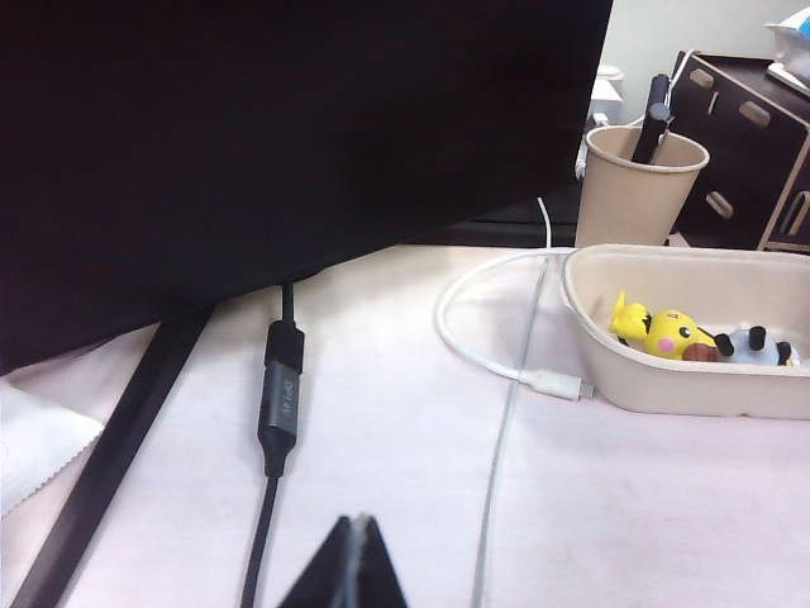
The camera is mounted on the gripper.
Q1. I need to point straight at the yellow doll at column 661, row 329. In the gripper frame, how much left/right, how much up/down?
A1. Move the gripper 14.5 cm right and 8.9 cm down.

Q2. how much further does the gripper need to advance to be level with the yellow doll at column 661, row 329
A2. The yellow doll at column 661, row 329: 21.2 cm.

